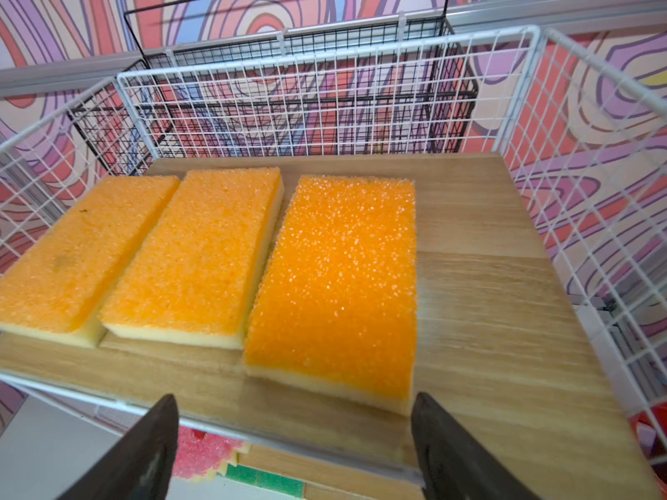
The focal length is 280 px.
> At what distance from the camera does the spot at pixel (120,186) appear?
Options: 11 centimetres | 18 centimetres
18 centimetres
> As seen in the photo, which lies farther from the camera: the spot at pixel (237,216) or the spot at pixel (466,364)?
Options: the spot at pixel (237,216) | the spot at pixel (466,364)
the spot at pixel (237,216)
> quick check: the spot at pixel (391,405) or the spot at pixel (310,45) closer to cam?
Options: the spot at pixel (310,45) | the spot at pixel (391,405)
the spot at pixel (391,405)
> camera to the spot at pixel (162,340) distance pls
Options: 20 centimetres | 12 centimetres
12 centimetres
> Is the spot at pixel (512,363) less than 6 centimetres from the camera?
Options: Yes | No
No
